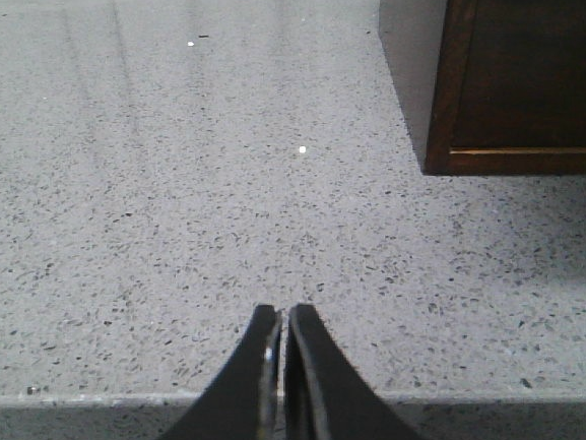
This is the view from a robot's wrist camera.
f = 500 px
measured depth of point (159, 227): 9.0 inches
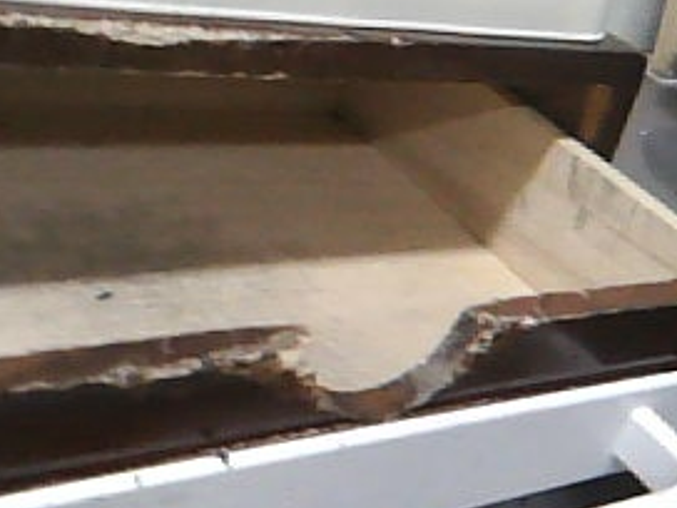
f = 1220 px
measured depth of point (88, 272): 13.6 inches
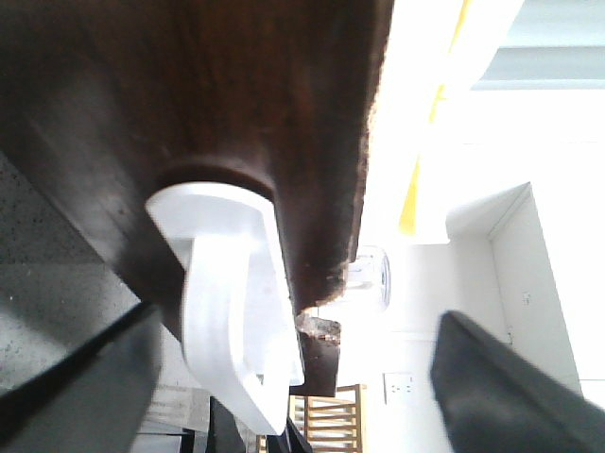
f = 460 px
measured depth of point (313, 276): 5.9 inches
